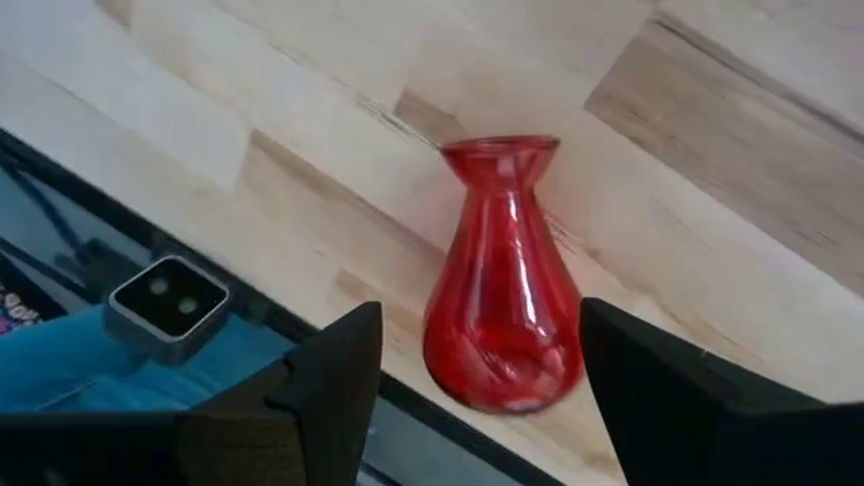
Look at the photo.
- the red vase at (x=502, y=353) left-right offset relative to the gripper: Right: 1.1 centimetres
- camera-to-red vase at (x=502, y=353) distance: 15.4 centimetres
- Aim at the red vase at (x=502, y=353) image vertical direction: Down
